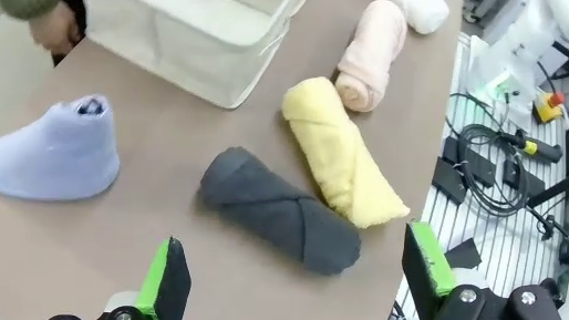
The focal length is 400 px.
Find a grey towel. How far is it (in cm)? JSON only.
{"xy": [238, 187], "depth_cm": 45.3}
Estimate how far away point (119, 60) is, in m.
0.59
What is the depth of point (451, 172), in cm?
78.1
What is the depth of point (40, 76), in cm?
153.2
